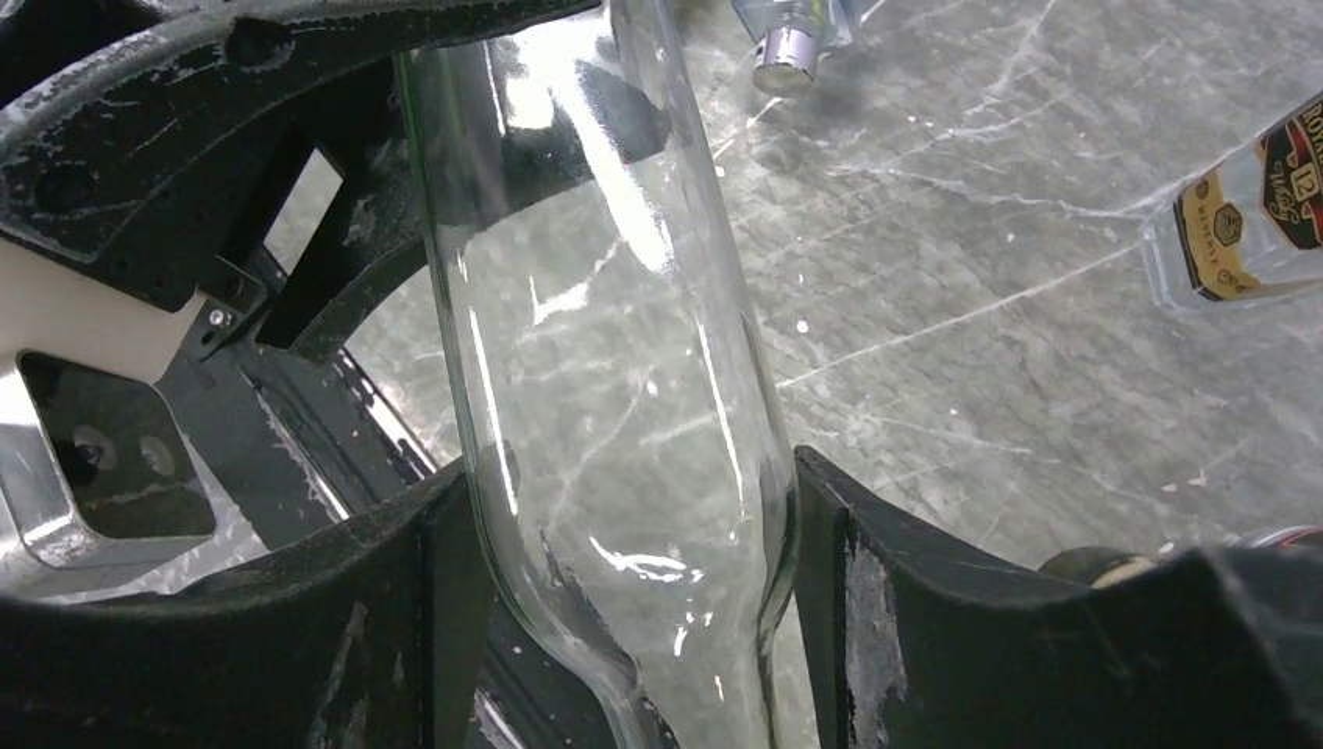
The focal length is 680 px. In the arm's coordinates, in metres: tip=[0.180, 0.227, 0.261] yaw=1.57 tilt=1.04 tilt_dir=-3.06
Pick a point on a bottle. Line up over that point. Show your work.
Bottle: pixel (1233, 241)
Spot straight below the gripper: (647, 456)
Error right in the image ≈ 0.237 m
Error up in the image ≈ 0.103 m
Image right, in the arm's axes = (cos(yaw), sin(yaw)) = (cos(1.57), sin(1.57)) = (0.001, 1.000)
Image up, in the arm's axes = (-sin(yaw), cos(yaw)) = (-1.000, 0.001)
Move = error right × image right + error up × image up = 0.237 × (0.001, 1.000) + 0.103 × (-1.000, 0.001) = (-0.103, 0.237) m
Goal = tip + move = (0.180, 0.227) + (-0.103, 0.237) = (0.077, 0.464) m
Distance to move = √((-0.103)² + 0.237²) = 0.258 m
Lined up to begin with (within 0.02 m)? 0.258 ≥ 0.02, so no
